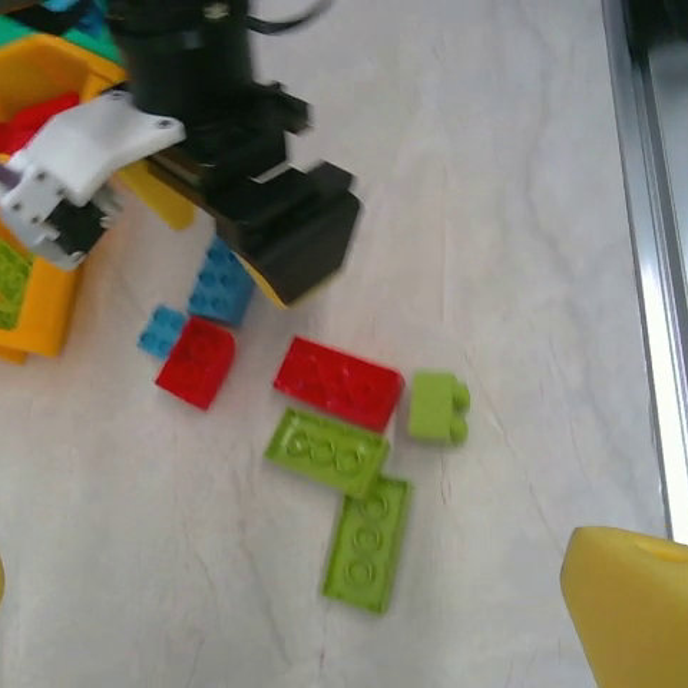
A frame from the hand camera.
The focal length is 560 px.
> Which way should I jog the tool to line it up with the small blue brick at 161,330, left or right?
Left, as far as I can tell.
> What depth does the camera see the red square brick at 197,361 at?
33.6 centimetres from the camera.
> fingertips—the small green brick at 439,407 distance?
Something like 18.6 centimetres.
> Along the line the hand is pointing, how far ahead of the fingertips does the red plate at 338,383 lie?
Roughly 19.0 centimetres ahead of the tips.
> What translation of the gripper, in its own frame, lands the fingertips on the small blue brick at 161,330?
The fingertips will meet the small blue brick at 161,330 after a gripper-frame move of 7.4 centimetres to the left, 7.5 centimetres down and 25.8 centimetres forward.
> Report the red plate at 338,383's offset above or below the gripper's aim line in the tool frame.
The up/down move of the end effector in its own frame that lines it up with the red plate at 338,383 is 7.6 centimetres down.
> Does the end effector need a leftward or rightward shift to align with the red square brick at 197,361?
Left, no doubt.
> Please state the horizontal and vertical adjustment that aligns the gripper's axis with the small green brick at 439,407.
The gripper should go 7.5 centimetres to the right and 6.9 centimetres down.
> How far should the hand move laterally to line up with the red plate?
3.2 centimetres to the right, roughly.
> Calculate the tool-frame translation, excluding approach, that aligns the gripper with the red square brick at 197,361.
The alignment correction needed for the red square brick at 197,361 in the gripper's frame is 4.8 centimetres to the left and 8.4 centimetres down.
